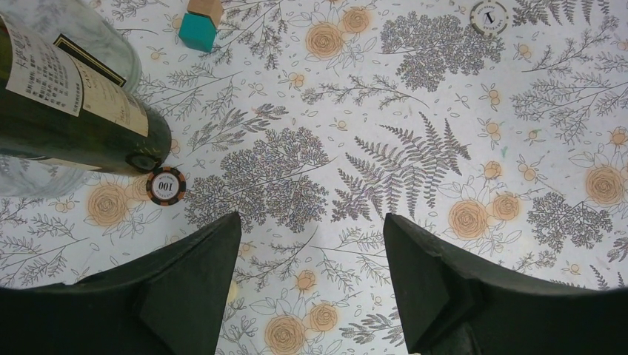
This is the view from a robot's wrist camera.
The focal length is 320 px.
Q1. Rebuilding this photo as paper cutout layers, should the poker chip at column 166, row 179 be placed in front of the wine bottle at column 75, row 122?
A1. no

Q2. Using the usual image convention with the origin at the top-left corner, which has a smaller row index: the poker chip at column 166, row 179 or the wine bottle at column 75, row 122?
A2. the wine bottle

Q3. If a depth cutoff kept only the closer of the wine bottle at column 75, row 122 and the poker chip at column 166, row 179, would the wine bottle at column 75, row 122 be cut out?
A3. no

Q4. With x increasing rightward, is the step dx from the wine bottle at column 75, row 122 to the image centre positive?
A4. yes

